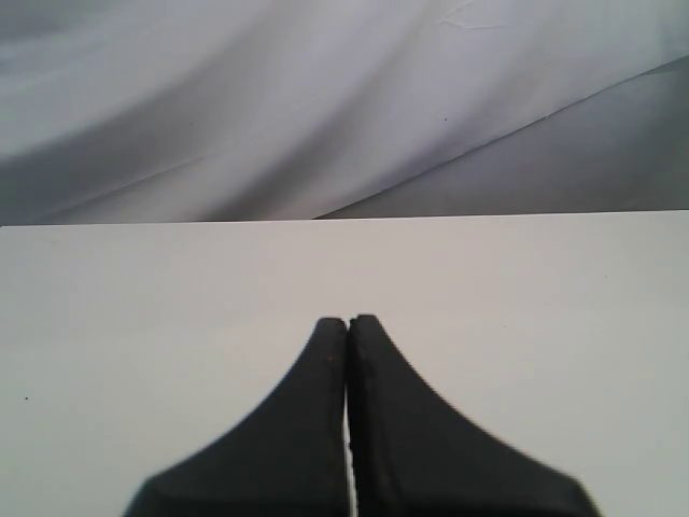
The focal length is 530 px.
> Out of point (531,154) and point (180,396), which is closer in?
point (180,396)
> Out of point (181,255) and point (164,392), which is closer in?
point (164,392)
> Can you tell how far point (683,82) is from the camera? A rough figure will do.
36 inches
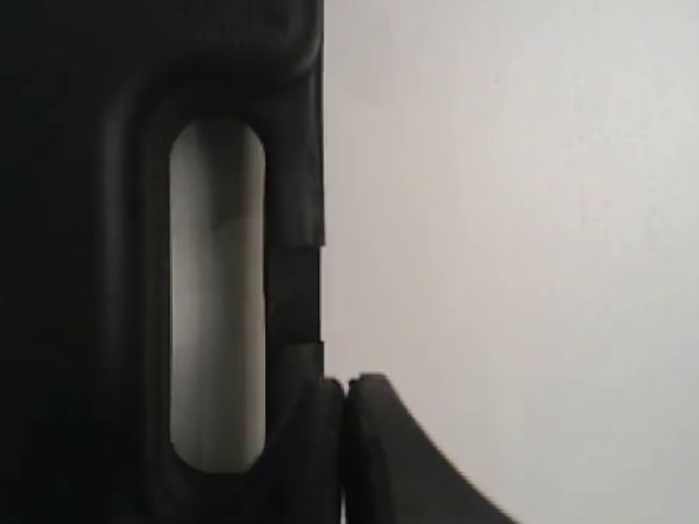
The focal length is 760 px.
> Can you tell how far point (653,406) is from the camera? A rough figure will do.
9 inches
